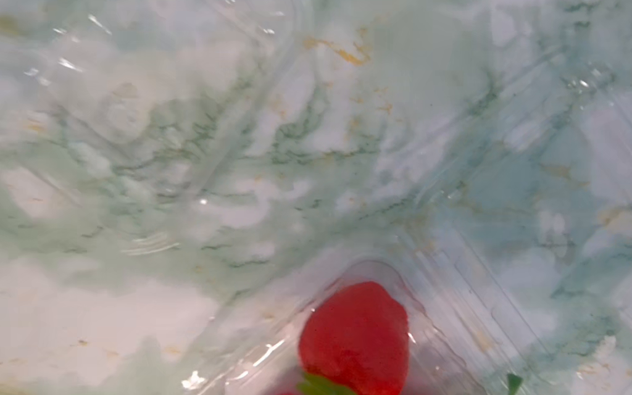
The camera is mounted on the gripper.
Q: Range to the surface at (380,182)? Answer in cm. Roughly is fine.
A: I'd estimate 17 cm.
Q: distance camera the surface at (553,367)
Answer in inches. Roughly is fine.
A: Depth: 7 in.
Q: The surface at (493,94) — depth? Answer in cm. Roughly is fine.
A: Somewhere near 18 cm.
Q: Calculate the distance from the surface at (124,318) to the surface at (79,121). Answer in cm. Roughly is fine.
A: 8 cm
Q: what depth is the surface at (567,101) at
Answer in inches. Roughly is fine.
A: I'd say 7 in.
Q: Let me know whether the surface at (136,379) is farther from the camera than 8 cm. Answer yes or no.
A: Yes.
